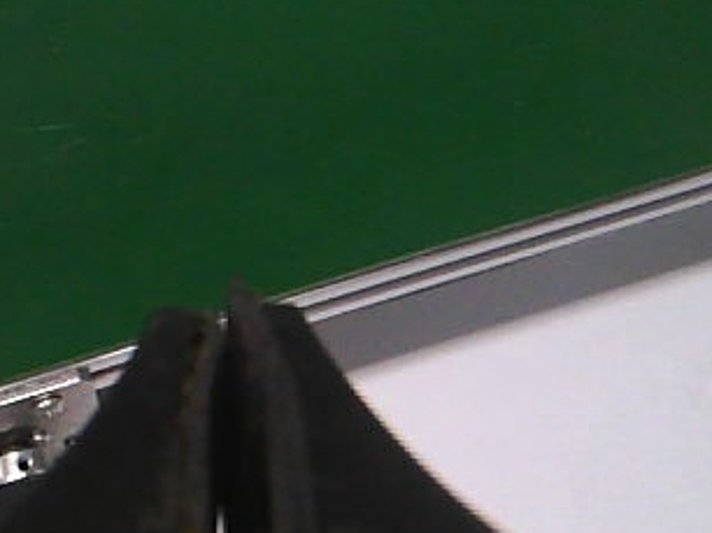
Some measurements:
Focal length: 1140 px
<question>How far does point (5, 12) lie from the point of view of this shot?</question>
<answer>0.320 meters</answer>
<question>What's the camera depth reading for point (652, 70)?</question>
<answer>0.328 meters</answer>
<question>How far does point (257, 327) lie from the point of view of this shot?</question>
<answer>0.116 meters</answer>
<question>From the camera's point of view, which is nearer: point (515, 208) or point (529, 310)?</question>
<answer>point (515, 208)</answer>
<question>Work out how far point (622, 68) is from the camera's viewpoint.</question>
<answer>0.327 meters</answer>
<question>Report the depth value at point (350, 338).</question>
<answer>0.353 meters</answer>
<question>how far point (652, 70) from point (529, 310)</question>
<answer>0.085 meters</answer>
